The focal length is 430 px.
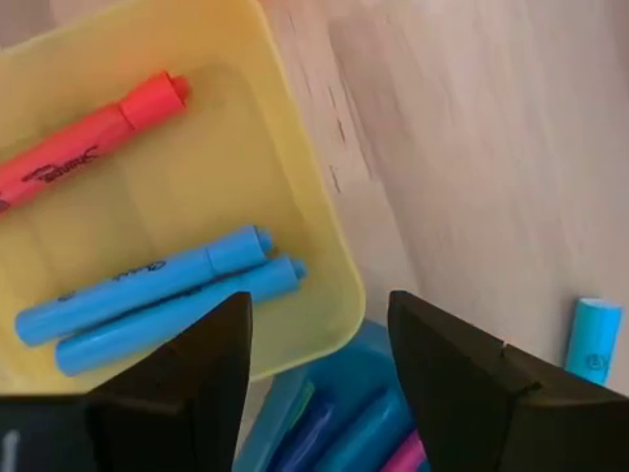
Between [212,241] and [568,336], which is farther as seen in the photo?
[568,336]

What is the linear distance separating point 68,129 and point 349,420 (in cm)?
19.4

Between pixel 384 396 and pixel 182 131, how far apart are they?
0.166m

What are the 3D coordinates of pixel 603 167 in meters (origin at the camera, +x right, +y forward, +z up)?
(0.142, 0.217, 0.034)

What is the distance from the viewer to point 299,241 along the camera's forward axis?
0.203 m

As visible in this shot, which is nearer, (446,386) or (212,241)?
(446,386)

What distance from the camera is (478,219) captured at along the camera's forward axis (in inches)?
8.43

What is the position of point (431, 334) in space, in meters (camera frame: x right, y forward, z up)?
(0.022, 0.083, -0.019)

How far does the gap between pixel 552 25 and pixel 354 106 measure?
9.9 cm

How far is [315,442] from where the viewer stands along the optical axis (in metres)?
0.215

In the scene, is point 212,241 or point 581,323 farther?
point 581,323

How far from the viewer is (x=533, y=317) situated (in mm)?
226

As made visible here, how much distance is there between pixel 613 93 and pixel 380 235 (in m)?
0.130

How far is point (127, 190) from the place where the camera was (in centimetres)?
19.0

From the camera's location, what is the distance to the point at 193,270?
18.3cm

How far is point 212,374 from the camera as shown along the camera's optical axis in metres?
0.066

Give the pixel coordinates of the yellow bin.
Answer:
(308,197)

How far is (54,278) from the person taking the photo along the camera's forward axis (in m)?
0.191
